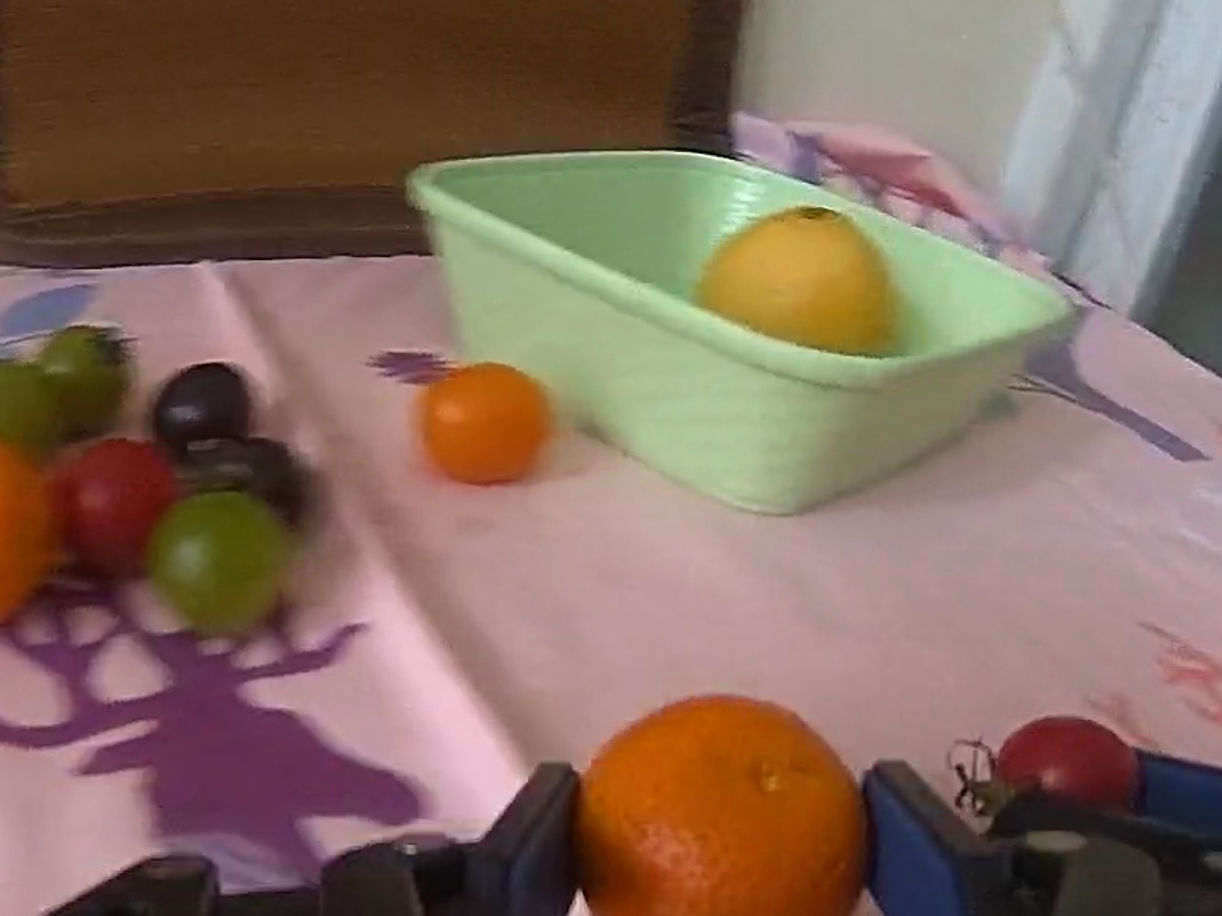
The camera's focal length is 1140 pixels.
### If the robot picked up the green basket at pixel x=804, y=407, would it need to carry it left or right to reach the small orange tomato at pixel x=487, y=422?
left

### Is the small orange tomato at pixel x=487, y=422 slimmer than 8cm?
yep

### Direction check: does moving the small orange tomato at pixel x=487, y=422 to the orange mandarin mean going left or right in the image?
right

